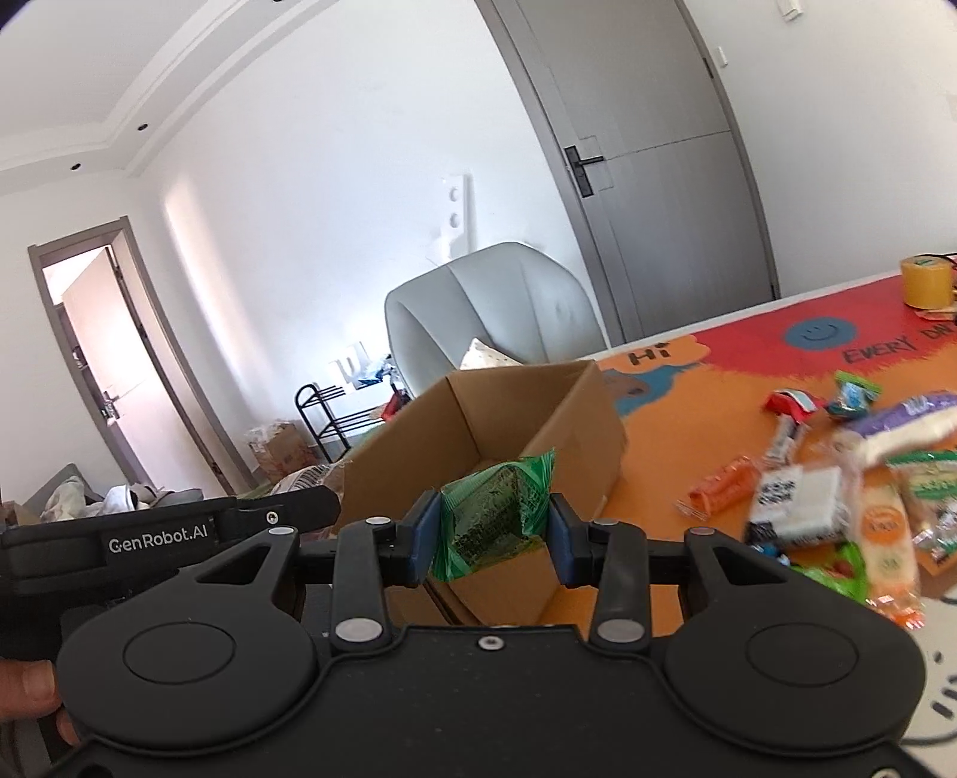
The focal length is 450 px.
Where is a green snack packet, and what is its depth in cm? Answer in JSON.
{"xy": [493, 514], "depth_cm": 12.5}
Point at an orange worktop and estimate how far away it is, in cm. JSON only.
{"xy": [669, 454], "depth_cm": 35.3}
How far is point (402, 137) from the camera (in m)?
1.78
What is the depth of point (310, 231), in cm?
205.0
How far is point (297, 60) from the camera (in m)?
1.63
